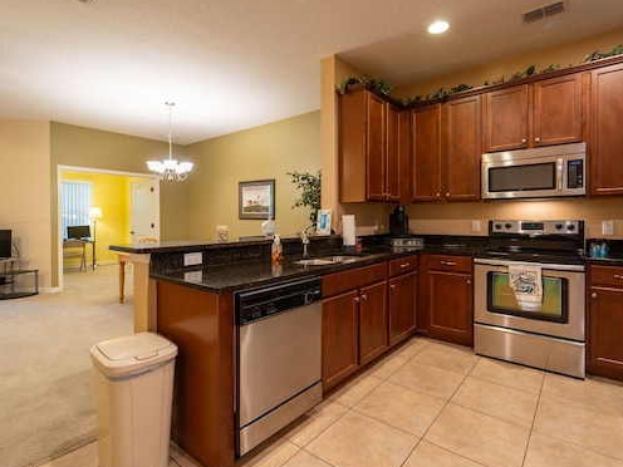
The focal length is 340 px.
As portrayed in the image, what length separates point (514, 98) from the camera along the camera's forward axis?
3172 mm

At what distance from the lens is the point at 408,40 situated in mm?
3182

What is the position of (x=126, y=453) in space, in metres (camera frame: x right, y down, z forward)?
(-0.86, 1.03, 1.58)

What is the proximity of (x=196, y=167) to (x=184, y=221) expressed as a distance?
4.20ft

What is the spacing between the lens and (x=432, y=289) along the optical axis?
3.37 meters

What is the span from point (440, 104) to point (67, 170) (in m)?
6.23

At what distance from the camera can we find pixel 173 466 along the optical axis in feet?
5.78

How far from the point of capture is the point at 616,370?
2.51 metres

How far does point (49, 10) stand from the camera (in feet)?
9.32

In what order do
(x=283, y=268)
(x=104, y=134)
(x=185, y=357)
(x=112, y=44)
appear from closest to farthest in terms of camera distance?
(x=185, y=357) → (x=283, y=268) → (x=112, y=44) → (x=104, y=134)

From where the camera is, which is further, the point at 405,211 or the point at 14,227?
the point at 14,227

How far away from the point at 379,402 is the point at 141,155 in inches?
270

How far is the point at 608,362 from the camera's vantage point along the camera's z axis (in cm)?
252

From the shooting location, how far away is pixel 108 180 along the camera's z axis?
9.65 meters

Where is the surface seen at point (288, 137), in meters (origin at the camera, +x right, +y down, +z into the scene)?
(-0.39, -1.64, 5.84)

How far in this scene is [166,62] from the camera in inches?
147

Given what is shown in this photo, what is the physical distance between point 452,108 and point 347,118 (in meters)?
1.14

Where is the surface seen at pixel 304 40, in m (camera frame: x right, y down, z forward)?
(-0.06, -1.82, 3.23)

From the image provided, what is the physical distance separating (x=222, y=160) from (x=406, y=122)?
4.29 metres

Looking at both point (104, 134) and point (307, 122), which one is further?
point (104, 134)

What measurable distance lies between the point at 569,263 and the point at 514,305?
551mm

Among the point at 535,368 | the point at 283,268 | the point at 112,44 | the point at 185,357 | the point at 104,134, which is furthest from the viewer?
the point at 104,134

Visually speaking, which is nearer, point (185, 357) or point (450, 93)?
point (185, 357)
